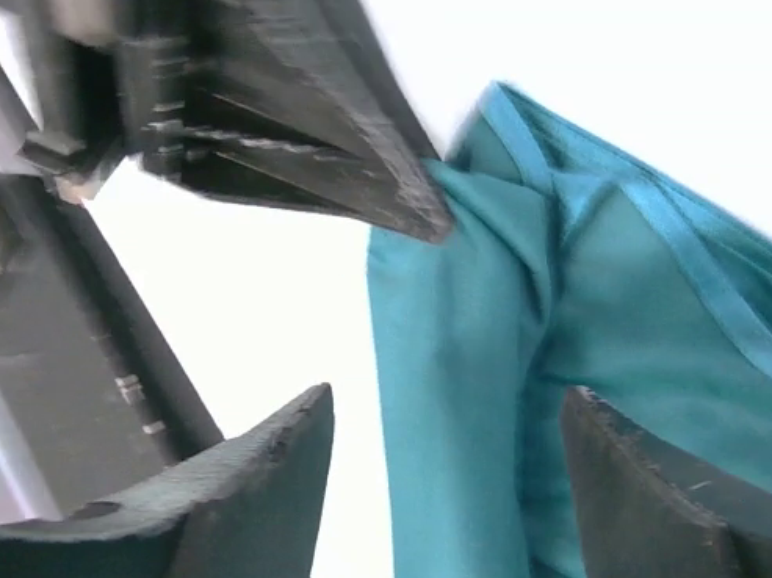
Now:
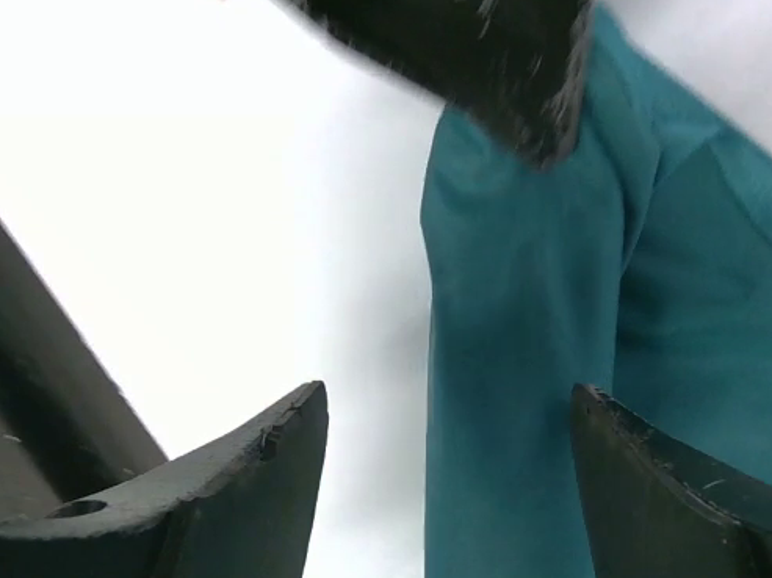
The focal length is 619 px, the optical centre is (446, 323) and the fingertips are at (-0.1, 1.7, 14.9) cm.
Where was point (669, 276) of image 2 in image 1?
[592, 320]
